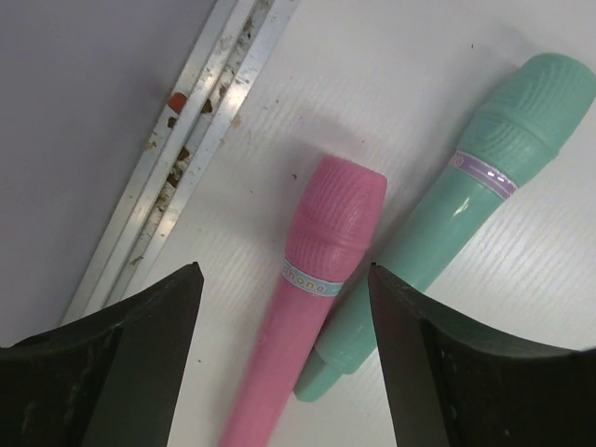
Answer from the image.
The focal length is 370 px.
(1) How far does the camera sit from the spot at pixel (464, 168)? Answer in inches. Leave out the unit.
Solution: 7.5
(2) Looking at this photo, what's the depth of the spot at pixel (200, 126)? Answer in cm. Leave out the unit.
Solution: 22.6
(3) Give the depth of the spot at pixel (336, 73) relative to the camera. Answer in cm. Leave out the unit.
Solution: 20.7
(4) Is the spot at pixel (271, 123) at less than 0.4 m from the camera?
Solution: yes
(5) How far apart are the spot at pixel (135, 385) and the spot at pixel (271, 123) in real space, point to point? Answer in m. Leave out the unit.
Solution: 0.160
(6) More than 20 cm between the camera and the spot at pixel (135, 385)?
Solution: no
